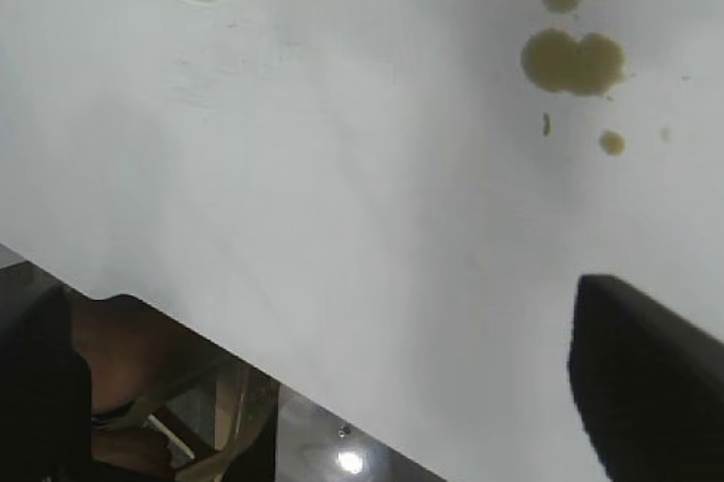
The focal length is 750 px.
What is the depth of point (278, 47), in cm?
41.3
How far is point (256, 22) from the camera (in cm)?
42.0
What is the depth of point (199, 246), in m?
0.47
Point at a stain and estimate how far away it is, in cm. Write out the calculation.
Position in the image: (559, 63)
Endpoints: (521, 56), (621, 69)
Size in pixels = √((621 − 521)² + (69 − 56)²) = 101 px
Physical size ≈ 4.1 cm
Depth = focal length × physical size ÷ size in pixels = 750 × 4.1 ÷ 101 = 30.4 cm
